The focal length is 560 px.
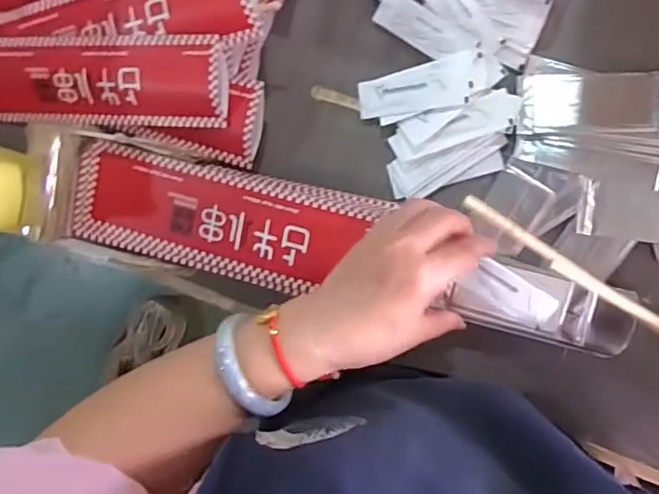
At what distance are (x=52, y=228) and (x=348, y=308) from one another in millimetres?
288

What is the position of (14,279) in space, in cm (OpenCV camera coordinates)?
(-71.8, 7.1, 140.5)

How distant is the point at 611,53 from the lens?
408mm

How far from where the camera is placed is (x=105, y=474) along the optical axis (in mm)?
327

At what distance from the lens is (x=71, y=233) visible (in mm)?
518

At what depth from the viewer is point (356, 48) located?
47.6 centimetres

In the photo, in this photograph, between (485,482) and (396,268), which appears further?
(396,268)

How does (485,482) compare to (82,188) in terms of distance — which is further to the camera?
(82,188)

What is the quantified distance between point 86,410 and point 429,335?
0.218 m

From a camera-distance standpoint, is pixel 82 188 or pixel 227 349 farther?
pixel 82 188

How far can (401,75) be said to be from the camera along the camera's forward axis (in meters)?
0.447

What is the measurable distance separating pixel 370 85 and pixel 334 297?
0.653 ft

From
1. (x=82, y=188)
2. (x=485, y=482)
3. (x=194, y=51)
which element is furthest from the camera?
(x=82, y=188)

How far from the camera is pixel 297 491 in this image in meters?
0.276

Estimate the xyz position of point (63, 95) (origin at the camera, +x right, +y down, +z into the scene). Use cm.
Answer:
(-23.4, -13.6, 52.4)

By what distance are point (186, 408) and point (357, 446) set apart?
129 millimetres

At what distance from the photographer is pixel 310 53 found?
0.482 m

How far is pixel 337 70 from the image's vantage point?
1.577 feet

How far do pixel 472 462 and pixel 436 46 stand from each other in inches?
12.10

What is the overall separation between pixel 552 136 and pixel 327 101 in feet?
0.622

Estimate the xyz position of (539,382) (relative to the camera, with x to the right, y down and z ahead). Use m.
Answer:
(0.176, 0.112, 0.458)

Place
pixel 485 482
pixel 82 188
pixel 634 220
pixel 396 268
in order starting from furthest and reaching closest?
1. pixel 82 188
2. pixel 634 220
3. pixel 396 268
4. pixel 485 482

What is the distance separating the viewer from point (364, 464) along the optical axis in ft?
0.935
